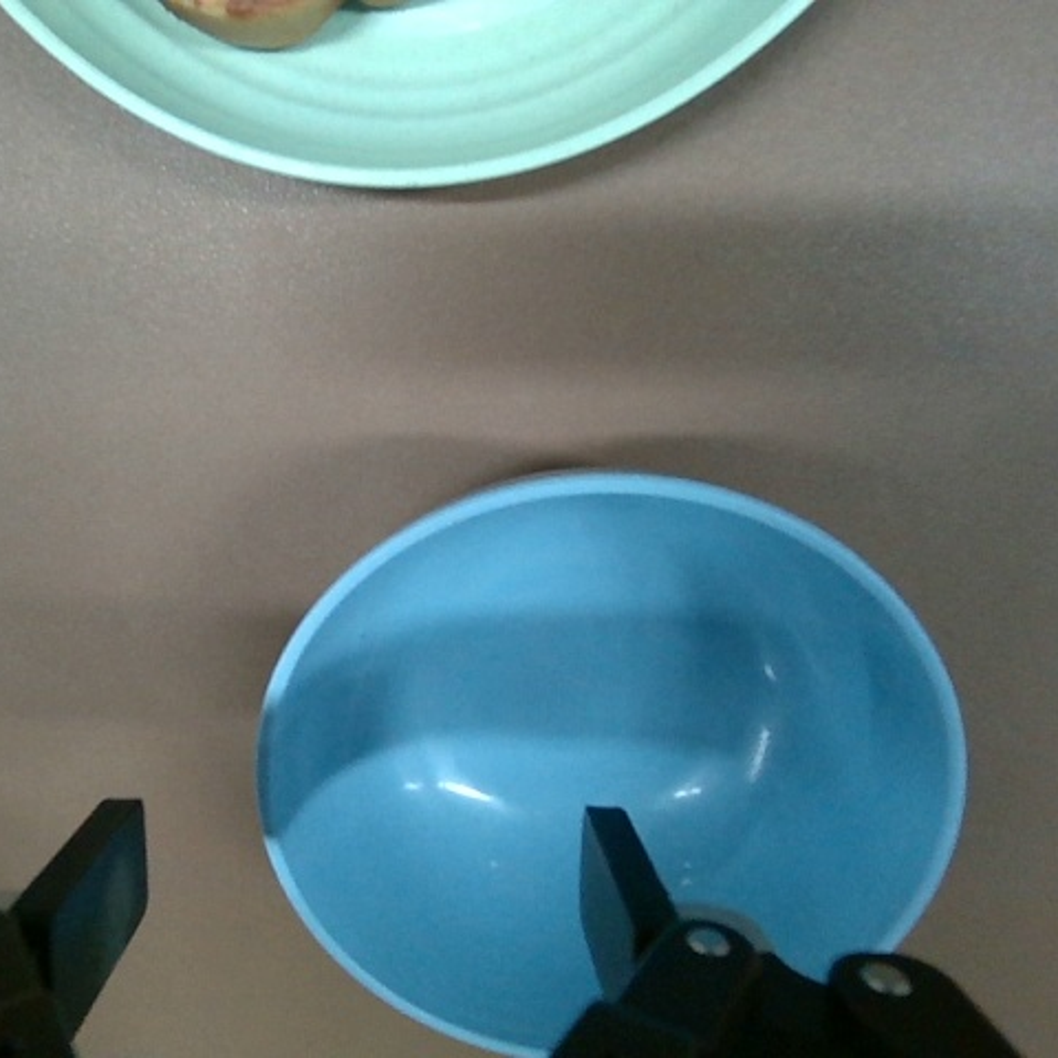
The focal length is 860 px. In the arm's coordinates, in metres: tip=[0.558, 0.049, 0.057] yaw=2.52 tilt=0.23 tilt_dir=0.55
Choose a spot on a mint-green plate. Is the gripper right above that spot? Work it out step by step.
Mint-green plate: at (426, 93)
Spot straight below the gripper: (391, 738)
Gap right in the image ≈ 0.011 m
Gap up in the image ≈ 0.142 m
Image right, in the arm's axes = (cos(yaw), sin(yaw)) = (cos(2.52), sin(2.52)) = (-0.813, 0.582)
Image up, in the arm's axes = (-sin(yaw), cos(yaw)) = (-0.582, -0.813)
Move = gap right * image right + gap up * image up = 0.011 * (-0.813, 0.582) + 0.142 * (-0.582, -0.813) = (-0.092, -0.109) m
Goal = tip + move = (0.558, 0.049) + (-0.092, -0.109) = (0.466, -0.060) m
Distance to move = sqrt((-0.092)^2 + (-0.109)^2) = 0.143 m
Lined up (within 0.02 m)? 0.143 >= 0.02, so no
